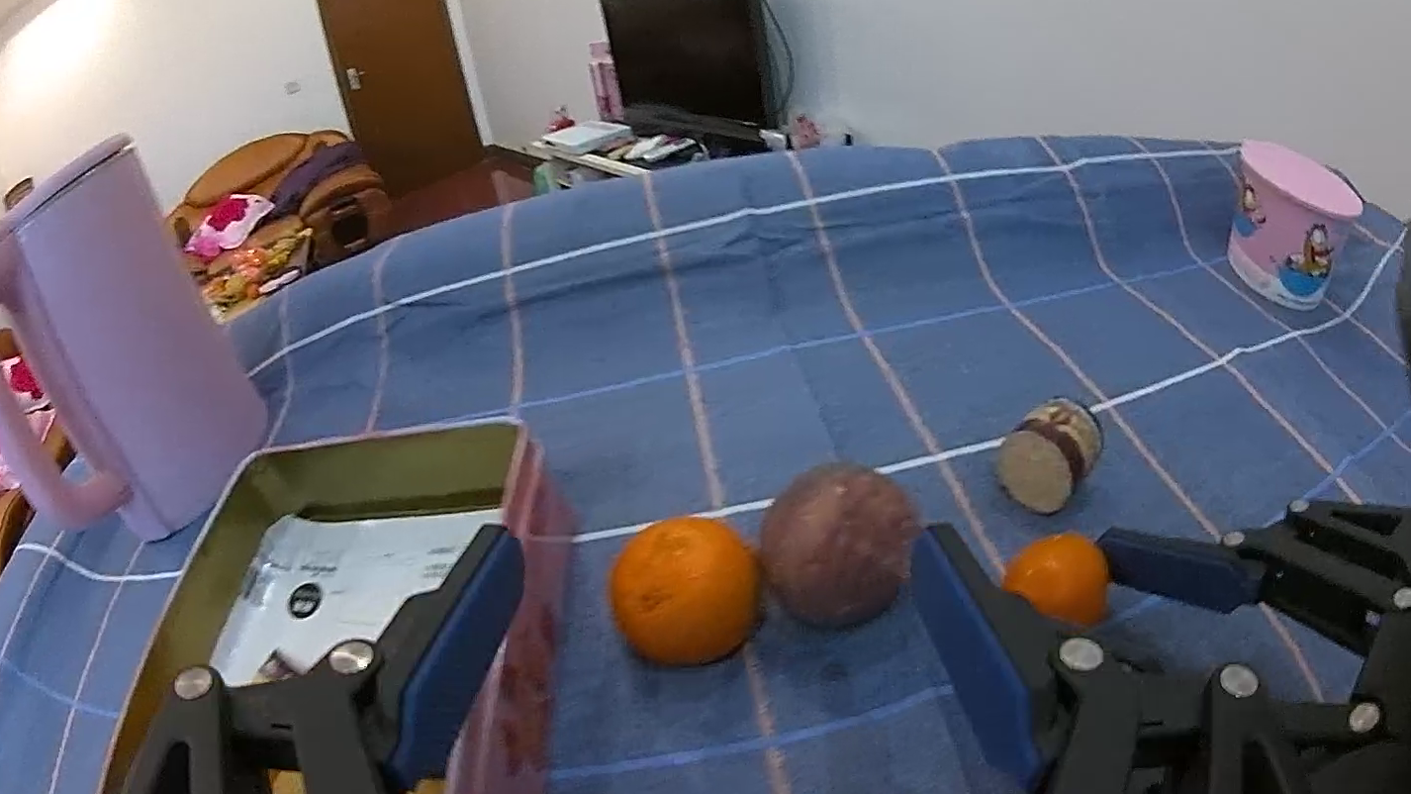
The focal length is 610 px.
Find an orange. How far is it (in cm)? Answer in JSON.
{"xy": [684, 583], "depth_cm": 16.0}
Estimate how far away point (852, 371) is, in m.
0.27
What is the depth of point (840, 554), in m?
0.15
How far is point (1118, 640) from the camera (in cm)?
14.6
